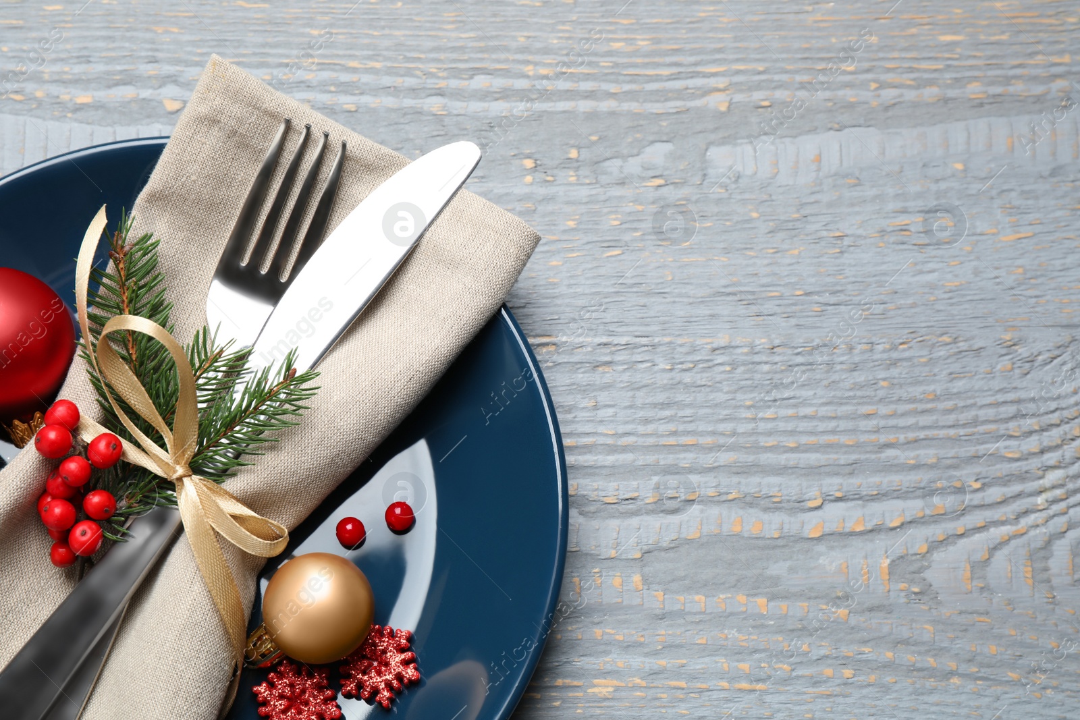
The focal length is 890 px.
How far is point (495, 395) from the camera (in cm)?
32.7
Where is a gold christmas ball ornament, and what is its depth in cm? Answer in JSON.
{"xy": [312, 612], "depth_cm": 29.0}
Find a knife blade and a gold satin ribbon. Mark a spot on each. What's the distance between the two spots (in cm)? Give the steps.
Knife blade: pixel (361, 257), depth: about 31.9 cm
Gold satin ribbon: pixel (175, 455), depth: about 28.7 cm
Gap across the image: about 8.7 cm
Depth gap = 31.9 - 28.7 = 3.2 cm
Distance = sqrt(gap across the image^2 + depth gap^2) = sqrt(8.7^2 + 3.2^2) = 9.3 cm
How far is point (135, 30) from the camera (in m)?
0.389
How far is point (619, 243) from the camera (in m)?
0.388
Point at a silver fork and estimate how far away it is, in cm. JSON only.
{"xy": [248, 280], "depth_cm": 31.7}
